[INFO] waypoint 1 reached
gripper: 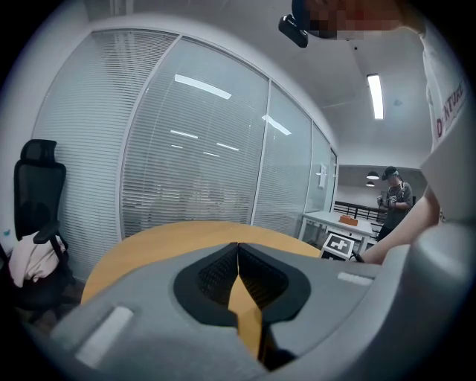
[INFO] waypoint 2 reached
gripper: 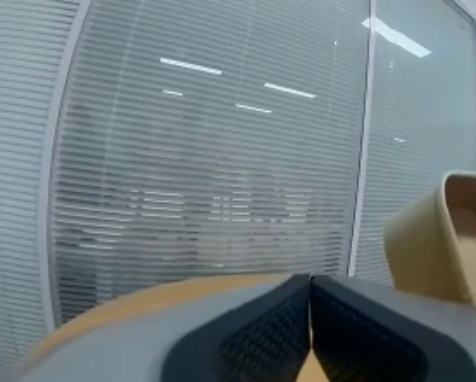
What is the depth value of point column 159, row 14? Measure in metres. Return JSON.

{"result_m": 0.77}

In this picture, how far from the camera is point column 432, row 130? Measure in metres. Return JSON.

{"result_m": 1.12}

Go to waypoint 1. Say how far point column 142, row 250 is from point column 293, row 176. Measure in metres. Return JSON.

{"result_m": 1.63}

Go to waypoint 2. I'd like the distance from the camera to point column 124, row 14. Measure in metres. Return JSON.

{"result_m": 0.74}

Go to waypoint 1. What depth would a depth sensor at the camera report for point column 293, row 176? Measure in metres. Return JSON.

{"result_m": 1.43}

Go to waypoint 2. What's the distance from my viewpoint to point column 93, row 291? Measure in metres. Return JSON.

{"result_m": 0.84}

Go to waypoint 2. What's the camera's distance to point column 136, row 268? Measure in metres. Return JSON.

{"result_m": 0.86}

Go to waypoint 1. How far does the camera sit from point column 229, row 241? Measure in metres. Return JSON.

{"result_m": 0.57}

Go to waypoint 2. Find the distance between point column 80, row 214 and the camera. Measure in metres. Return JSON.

{"result_m": 0.80}

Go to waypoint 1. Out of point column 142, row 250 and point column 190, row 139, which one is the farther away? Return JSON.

{"result": "point column 190, row 139"}

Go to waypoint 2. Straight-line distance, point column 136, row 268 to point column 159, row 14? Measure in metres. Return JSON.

{"result_m": 0.83}

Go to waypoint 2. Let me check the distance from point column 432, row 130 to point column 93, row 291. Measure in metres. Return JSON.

{"result_m": 1.67}

